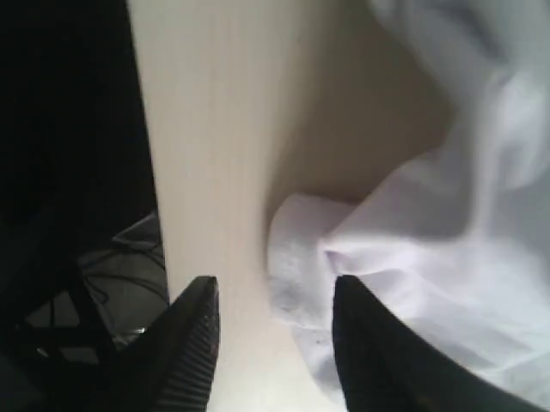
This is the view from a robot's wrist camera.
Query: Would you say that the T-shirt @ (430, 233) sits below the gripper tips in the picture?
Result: No.
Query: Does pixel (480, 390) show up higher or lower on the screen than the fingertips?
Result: Pixel (480, 390) is lower in the photo.
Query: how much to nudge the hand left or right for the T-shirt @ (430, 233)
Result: Approximately 7.4cm to the right.
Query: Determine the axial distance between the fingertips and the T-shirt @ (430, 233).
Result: 8.2cm from the fingertips.
